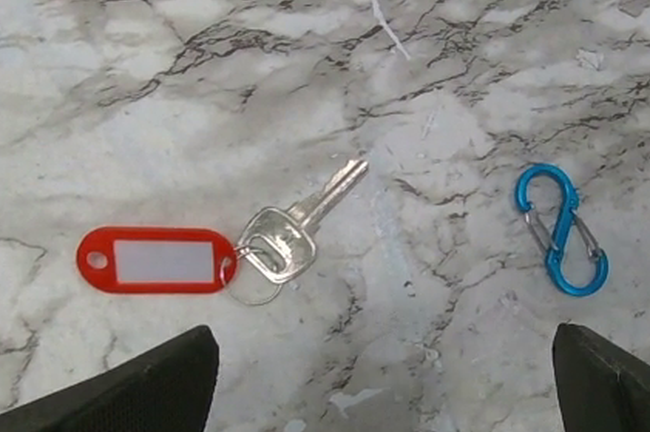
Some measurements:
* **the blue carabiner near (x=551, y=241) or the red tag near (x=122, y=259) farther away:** blue carabiner
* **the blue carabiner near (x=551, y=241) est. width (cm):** 1.8
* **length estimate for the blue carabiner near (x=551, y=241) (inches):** 2.0
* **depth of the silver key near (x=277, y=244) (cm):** 20.6
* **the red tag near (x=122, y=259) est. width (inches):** 0.8
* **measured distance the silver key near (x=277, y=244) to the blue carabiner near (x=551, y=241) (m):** 0.099
